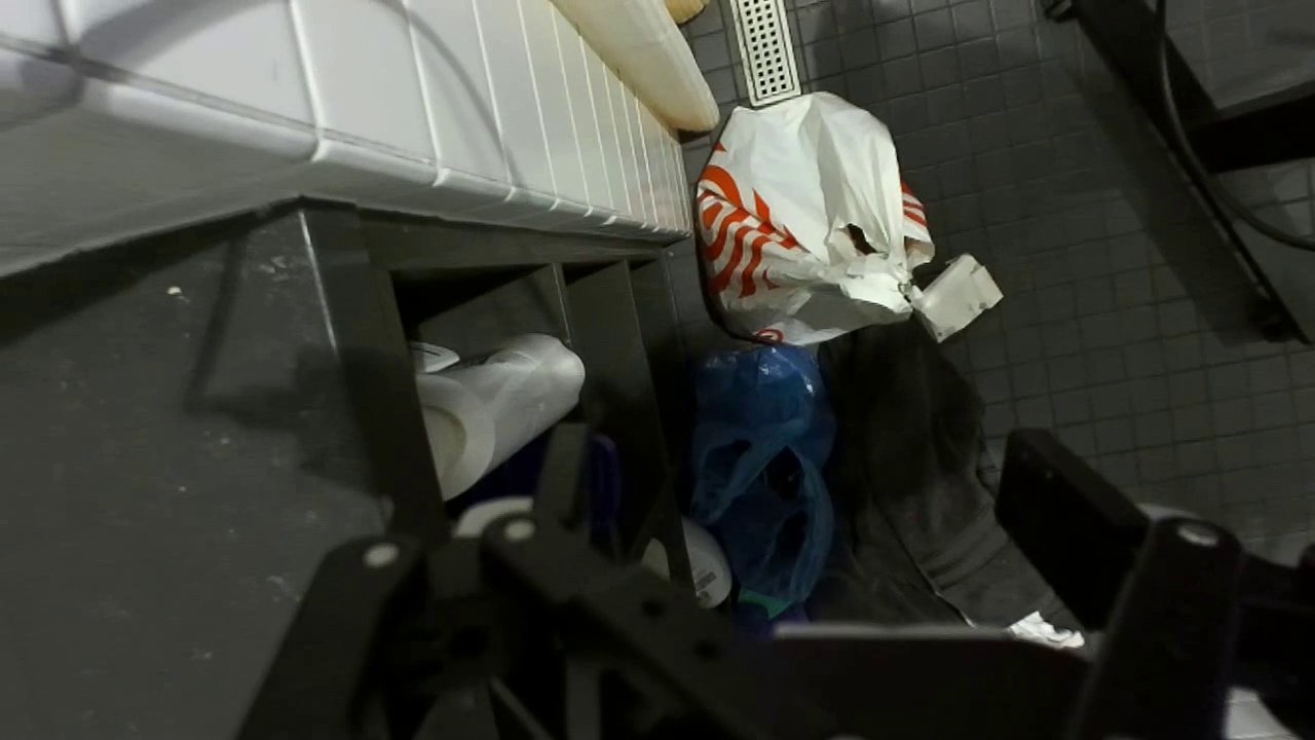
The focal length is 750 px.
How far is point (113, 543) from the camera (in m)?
0.286
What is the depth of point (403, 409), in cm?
29.6
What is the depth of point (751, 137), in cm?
101.8
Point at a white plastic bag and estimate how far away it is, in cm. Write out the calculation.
Location: (801, 188)
Endpoints: (787, 101), (832, 336)
Span in the image = sqrt((832 - 787)^2 + (336 - 101)^2) = 239 px
Real span: about 33.0 cm
Distance from the camera = focal length * real span / span in the image = 750 * 33.0 / 239 = 103.6 cm
